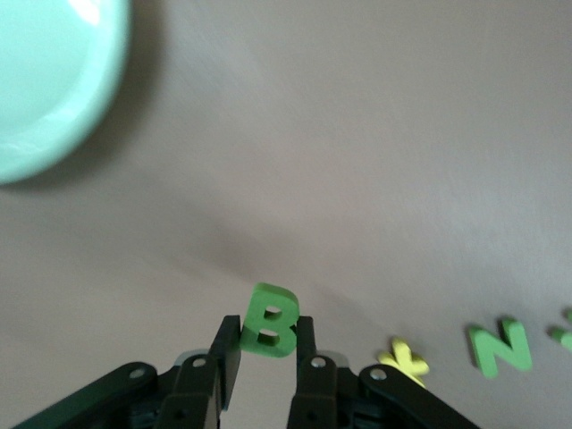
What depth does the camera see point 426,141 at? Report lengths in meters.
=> ~0.199 m
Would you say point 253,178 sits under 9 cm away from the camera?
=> no
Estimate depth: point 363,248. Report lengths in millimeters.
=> ~213 mm
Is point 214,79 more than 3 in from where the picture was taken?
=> yes
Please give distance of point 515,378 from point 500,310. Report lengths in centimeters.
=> ~4.8 cm
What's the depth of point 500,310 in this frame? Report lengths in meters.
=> ~0.213 m
